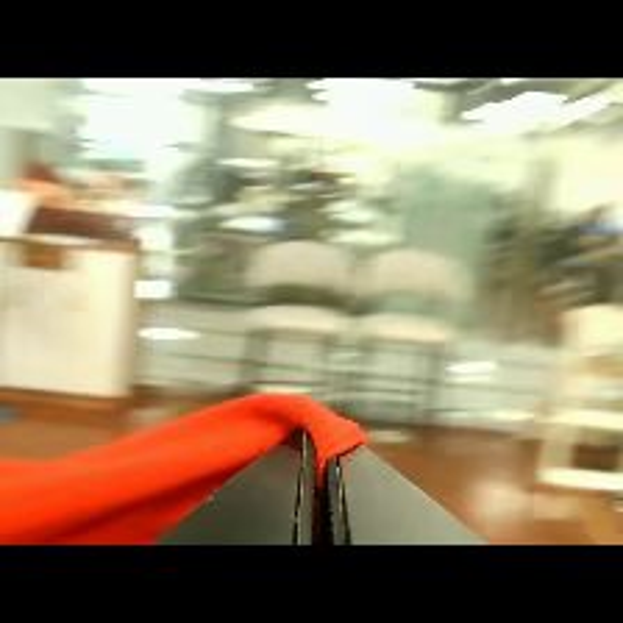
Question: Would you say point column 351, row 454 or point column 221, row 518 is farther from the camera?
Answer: That's point column 351, row 454.

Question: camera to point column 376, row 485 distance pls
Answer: About 12cm.

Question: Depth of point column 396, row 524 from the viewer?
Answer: 11cm from the camera.

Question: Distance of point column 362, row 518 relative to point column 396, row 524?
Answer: Around 1cm, point to point.

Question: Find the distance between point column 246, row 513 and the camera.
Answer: The depth is 11cm.

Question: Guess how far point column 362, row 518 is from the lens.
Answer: Its depth is about 12cm.

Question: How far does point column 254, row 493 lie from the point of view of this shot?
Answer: I'd estimate 12cm.

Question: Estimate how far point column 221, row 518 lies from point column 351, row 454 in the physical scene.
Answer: That's roughly 4cm.

